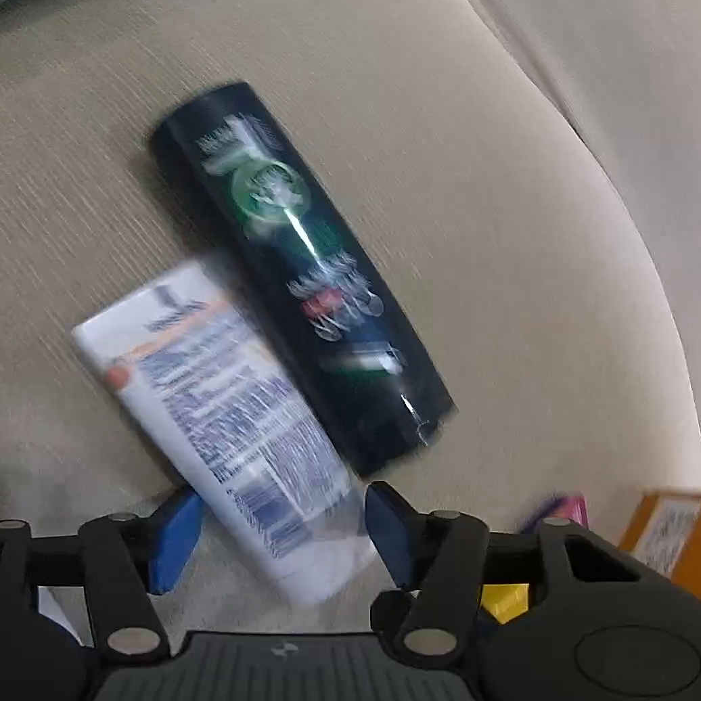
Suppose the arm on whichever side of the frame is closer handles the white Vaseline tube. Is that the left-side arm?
yes
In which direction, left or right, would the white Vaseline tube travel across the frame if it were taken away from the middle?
left
